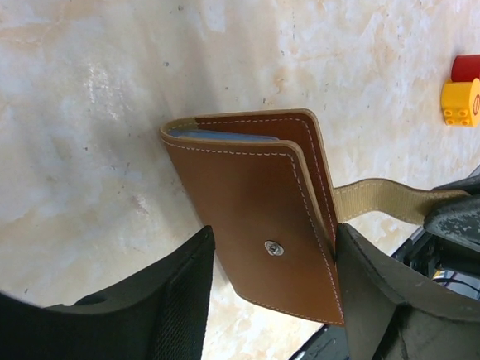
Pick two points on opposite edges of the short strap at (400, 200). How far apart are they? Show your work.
Real size ≈ 1.6 cm
Endpoints: (400, 219), (401, 184)
Size in pixels = sqrt((401 - 400)^2 + (219 - 184)^2) = 35 px
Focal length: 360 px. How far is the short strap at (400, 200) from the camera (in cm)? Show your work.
Distance = focal length * real size / size in pixels = 360 * 1.6 / 35 = 16.5 cm
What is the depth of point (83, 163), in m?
0.143
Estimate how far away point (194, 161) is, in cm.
15.1
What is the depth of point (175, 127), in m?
0.165
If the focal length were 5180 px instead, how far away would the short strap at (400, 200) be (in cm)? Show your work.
Distance = focal length * real size / size in pixels = 5180 * 1.6 / 35 = 236.8 cm
